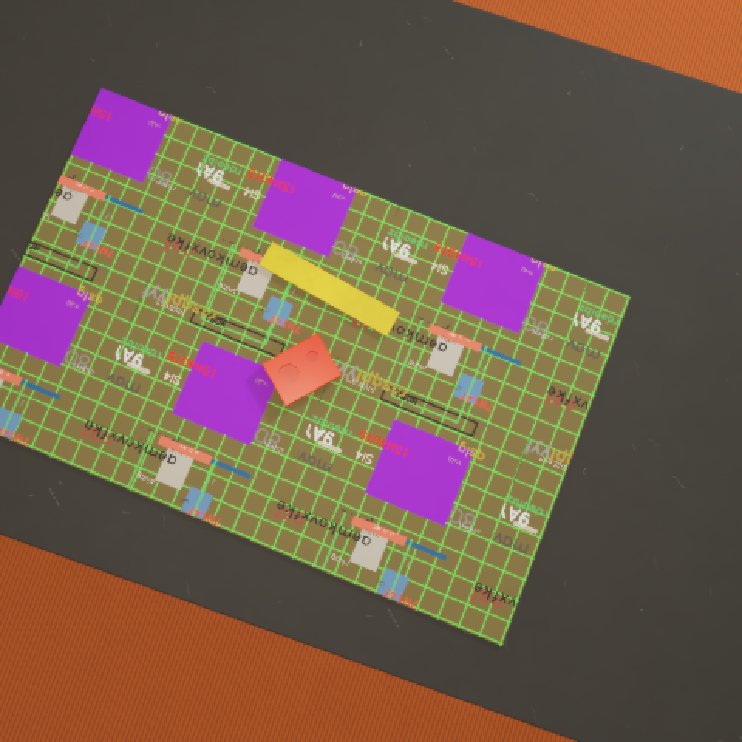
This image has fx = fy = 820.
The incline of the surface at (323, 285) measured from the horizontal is 0 deg.
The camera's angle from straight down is 9 deg.
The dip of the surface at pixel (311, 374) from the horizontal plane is 0 deg.
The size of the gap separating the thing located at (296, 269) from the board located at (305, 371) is 33 mm.
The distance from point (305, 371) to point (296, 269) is 105 mm.
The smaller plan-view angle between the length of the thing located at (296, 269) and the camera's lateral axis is 29 deg.
